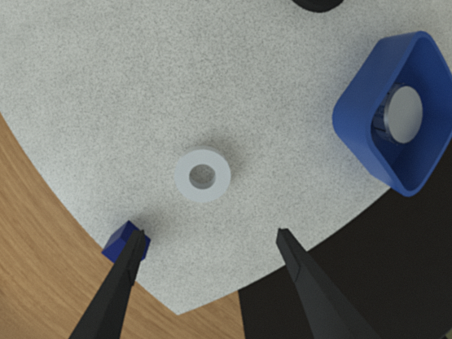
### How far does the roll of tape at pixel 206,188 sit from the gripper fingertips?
roughly 144 millimetres

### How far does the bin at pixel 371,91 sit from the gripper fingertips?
roughly 230 millimetres

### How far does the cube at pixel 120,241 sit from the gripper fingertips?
roughly 183 millimetres

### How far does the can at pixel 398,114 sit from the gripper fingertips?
roughly 289 millimetres

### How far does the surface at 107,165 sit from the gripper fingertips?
roughly 206 millimetres

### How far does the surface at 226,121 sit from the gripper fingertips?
roughly 169 millimetres

